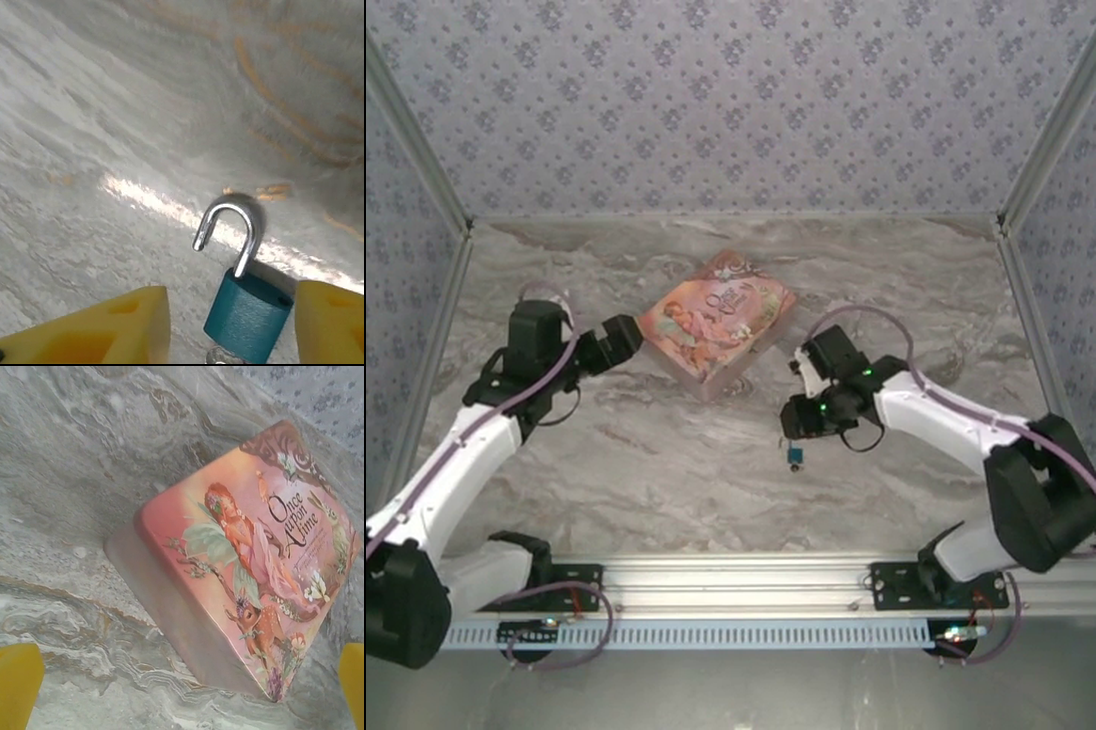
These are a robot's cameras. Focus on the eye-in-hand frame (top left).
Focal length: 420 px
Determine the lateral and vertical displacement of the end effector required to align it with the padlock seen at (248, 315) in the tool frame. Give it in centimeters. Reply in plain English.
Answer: Just 0.6 cm right and 3.6 cm down.
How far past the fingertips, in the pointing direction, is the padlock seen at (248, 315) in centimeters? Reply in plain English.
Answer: Approx. 2.9 cm.
